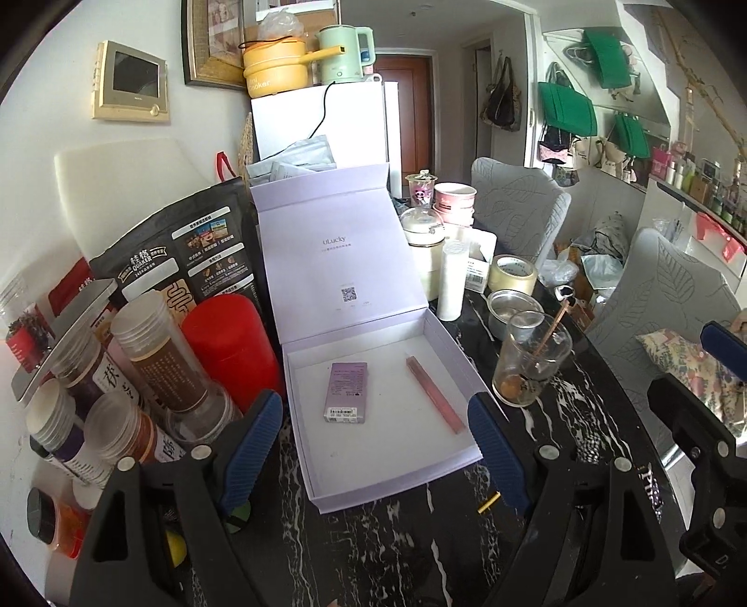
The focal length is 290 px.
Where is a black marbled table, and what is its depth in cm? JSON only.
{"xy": [420, 551], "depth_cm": 21.9}
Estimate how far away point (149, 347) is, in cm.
17.6
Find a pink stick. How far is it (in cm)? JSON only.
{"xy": [434, 395], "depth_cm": 36.0}
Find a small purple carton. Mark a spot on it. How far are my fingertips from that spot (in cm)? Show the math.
Where the fingertips would meet: pixel (371, 391), depth ≈ 13.1 cm
Small purple carton: pixel (347, 393), depth ≈ 36.3 cm
Forward = object depth - fingertip depth = 36.3 - 13.1 = 23.2 cm
Right of the fingertips ≈ -3.2 cm
Down from the fingertips ≈ 6.6 cm
Straight-line distance = sqrt(forward^2 + right^2 + down^2) = sqrt(23.2^2 + (-3.2)^2 + 6.6^2) = 24.3 cm
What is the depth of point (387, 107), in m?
0.806
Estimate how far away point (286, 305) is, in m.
0.395
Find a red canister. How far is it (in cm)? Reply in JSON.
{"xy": [224, 346], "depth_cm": 27.0}
